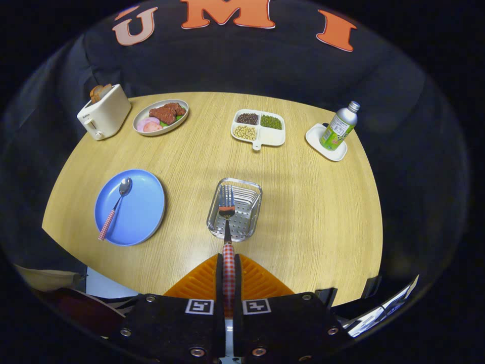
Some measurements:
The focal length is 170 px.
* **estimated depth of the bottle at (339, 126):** 335 mm
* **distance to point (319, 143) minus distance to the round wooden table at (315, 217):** 102 mm
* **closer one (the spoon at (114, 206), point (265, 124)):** the spoon at (114, 206)
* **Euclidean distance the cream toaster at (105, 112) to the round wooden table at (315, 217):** 690 mm
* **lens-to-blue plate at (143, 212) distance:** 316 mm
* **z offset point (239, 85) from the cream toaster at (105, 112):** 272 mm
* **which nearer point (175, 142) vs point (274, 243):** point (274, 243)
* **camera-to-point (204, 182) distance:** 369 mm
